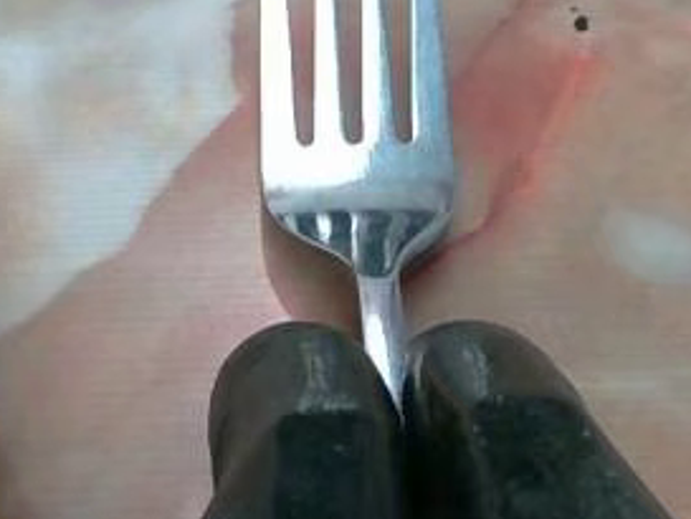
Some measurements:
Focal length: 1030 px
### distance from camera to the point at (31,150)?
Maybe 12.8 cm.

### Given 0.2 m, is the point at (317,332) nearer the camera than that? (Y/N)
Y.

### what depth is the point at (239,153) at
I'd estimate 12.9 cm.

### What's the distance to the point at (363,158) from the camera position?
It's about 13.6 cm away.

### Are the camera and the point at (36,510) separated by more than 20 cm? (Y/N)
N.

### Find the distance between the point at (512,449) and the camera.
The point at (512,449) sits about 6.8 cm away.

